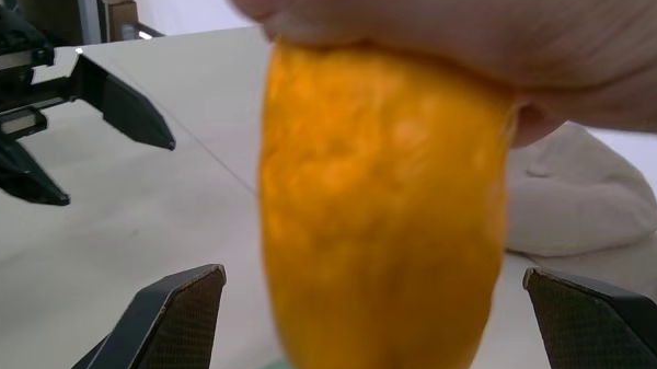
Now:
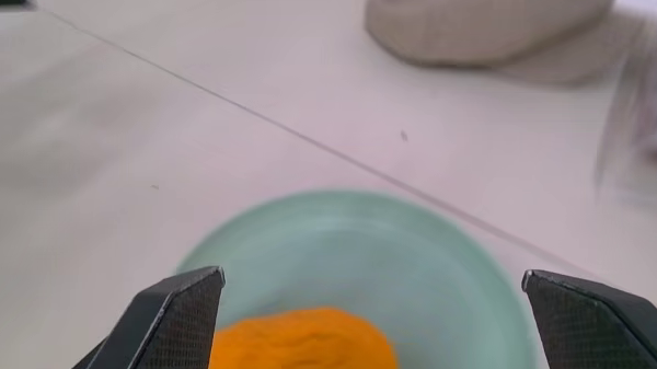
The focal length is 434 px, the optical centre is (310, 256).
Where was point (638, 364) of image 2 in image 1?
on the gripper
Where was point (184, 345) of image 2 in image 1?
on the gripper
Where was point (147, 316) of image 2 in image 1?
on the gripper
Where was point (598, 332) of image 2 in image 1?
on the gripper
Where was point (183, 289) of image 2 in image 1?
on the gripper
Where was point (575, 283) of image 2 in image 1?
on the gripper
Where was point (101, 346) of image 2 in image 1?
on the gripper
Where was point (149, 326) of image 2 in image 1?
on the gripper
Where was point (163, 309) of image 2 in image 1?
on the gripper
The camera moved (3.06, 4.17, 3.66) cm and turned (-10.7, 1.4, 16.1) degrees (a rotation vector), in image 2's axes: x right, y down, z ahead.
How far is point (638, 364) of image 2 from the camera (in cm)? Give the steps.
Same point in image 1: it moves with the camera, so can't triangulate
Estimated depth: about 6.4 cm
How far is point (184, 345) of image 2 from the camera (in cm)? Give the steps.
Same point in image 1: it moves with the camera, so can't triangulate
Estimated depth: about 7.7 cm
